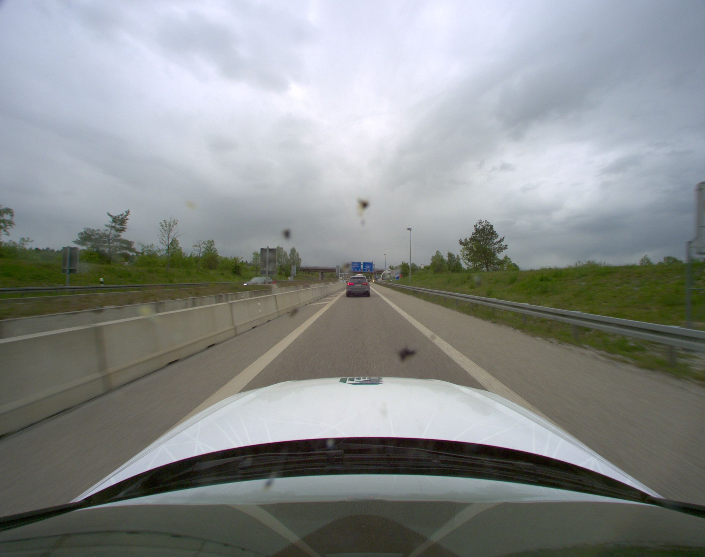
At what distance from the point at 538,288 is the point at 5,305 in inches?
825

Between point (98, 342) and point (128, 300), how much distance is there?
5368mm

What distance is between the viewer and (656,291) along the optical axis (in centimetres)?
997

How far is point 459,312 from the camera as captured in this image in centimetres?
1129

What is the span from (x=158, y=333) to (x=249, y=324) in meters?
3.39

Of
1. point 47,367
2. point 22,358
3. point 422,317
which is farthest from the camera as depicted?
point 422,317

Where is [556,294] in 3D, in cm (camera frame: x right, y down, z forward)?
(1033, 89, 1368)

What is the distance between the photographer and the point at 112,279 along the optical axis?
26.8 meters

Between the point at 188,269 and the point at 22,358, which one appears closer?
the point at 22,358

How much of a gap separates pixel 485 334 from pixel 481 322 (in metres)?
2.06

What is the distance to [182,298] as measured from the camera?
9655 mm

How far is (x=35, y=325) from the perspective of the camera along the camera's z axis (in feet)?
16.5

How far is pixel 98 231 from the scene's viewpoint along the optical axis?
115ft

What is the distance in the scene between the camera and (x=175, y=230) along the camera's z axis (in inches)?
1522

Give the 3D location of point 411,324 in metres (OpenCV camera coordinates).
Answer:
(1.79, 1.53, 8.65)

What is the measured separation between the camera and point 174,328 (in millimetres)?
4970

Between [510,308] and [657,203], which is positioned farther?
[510,308]

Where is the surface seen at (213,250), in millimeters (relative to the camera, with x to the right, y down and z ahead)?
(-36631, -6698, 67201)

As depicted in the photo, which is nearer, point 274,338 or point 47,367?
point 47,367

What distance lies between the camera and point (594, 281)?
1351 cm

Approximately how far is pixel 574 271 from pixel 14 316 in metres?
21.7

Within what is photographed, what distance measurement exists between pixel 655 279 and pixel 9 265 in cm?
4078

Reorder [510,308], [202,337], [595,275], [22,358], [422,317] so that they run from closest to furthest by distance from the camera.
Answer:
[22,358] < [202,337] < [510,308] < [422,317] < [595,275]
